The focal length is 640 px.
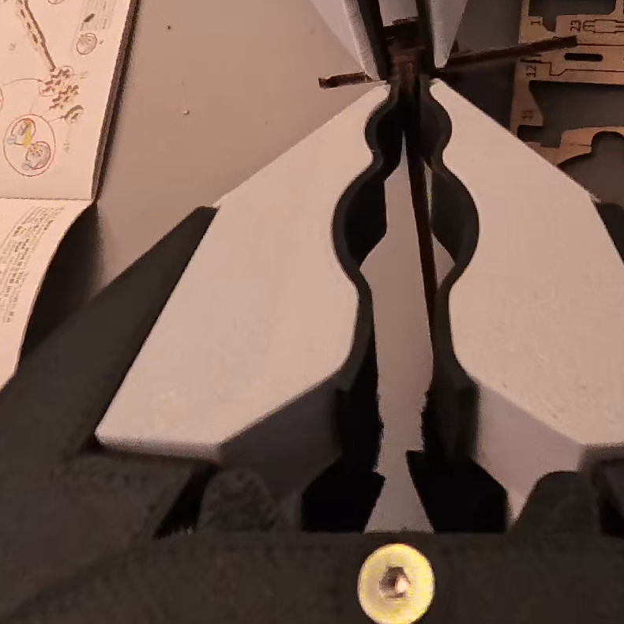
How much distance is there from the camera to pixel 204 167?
0.21 metres

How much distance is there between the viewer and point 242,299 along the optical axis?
0.280ft

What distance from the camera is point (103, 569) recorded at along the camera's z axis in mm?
62

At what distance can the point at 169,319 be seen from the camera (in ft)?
0.28

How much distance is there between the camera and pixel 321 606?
0.06 metres

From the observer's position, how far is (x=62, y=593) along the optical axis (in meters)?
0.06

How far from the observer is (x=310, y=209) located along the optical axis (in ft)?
0.31

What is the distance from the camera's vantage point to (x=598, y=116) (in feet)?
0.53
